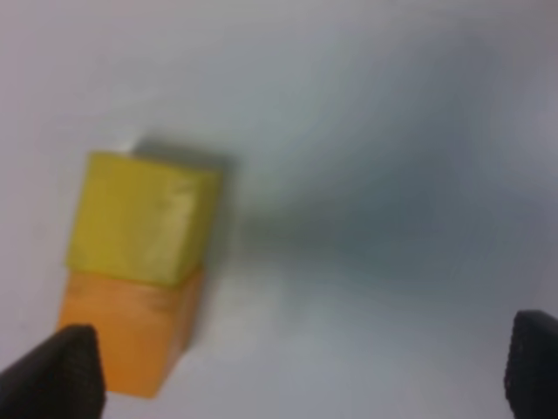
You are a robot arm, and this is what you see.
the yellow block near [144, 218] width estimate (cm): 5
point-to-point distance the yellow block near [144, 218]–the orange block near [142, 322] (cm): 3
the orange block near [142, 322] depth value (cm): 17
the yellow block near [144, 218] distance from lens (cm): 17
